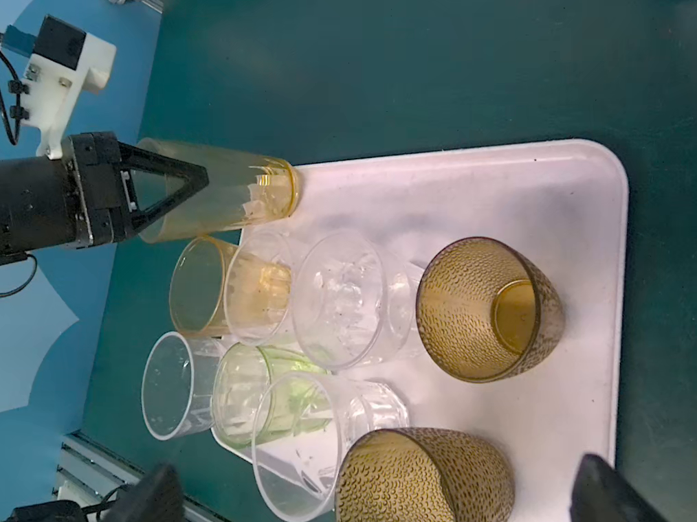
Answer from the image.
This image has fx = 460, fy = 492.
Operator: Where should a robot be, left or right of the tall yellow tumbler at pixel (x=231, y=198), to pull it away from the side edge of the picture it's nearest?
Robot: Right.
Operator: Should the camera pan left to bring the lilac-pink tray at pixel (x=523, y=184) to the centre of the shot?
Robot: No.
